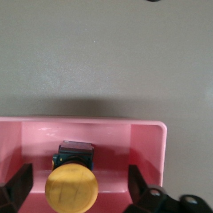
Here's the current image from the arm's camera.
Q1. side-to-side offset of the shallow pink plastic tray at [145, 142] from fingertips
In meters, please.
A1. 0.062 m to the right.

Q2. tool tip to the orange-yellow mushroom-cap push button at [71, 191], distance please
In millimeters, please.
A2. ~43 mm.

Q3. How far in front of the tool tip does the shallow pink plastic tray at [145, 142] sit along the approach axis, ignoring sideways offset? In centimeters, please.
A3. ~0.5 cm.

